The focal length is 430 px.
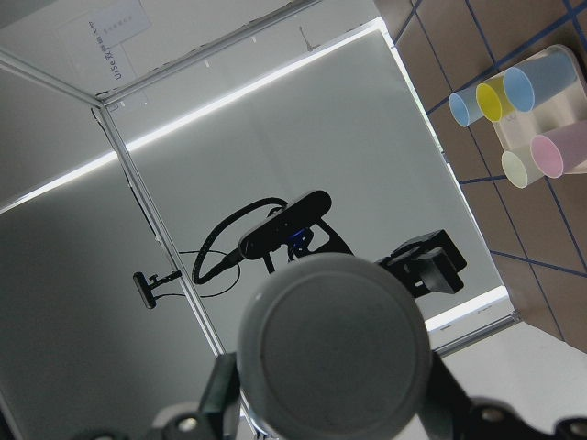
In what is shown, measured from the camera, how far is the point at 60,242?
7.201ft

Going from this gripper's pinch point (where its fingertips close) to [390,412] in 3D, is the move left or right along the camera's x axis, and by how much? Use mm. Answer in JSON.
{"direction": "right", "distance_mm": 19}

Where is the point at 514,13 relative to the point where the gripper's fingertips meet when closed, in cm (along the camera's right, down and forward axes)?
(36.8, -41.8, 57.8)

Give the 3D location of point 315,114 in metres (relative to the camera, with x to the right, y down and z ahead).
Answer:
(0.104, -0.536, 2.158)

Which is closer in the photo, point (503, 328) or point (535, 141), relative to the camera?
point (535, 141)

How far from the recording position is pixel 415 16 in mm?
1099

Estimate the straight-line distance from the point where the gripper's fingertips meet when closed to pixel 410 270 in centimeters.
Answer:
14.9

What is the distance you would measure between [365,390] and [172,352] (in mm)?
2241

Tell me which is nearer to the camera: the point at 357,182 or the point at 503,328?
the point at 503,328

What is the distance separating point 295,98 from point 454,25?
1273mm

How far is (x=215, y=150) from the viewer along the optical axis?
2147mm

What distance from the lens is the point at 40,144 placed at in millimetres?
2168

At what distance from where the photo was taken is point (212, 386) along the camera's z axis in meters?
0.130

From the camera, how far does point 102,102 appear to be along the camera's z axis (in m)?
1.366

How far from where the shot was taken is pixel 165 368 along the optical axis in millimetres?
2197

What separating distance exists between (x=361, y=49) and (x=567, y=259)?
1.555 m

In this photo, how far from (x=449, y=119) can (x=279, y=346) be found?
1183 millimetres

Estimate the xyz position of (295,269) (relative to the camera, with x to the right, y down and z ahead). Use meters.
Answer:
(0.000, 0.018, 0.153)

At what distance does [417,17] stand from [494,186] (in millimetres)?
479

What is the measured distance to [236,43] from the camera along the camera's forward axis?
1400 millimetres

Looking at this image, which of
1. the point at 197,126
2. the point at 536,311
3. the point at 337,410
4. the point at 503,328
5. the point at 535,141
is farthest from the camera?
the point at 197,126

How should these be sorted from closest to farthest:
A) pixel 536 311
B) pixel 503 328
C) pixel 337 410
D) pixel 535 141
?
pixel 337 410, pixel 535 141, pixel 536 311, pixel 503 328

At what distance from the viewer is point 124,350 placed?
2202mm

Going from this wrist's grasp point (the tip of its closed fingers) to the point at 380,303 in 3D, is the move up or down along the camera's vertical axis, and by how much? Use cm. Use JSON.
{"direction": "up", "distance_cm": 2.9}

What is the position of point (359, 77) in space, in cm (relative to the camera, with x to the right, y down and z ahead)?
(32.1, -72.1, 215.4)

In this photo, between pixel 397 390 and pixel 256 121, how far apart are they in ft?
6.876

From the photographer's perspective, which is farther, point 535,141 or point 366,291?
point 535,141
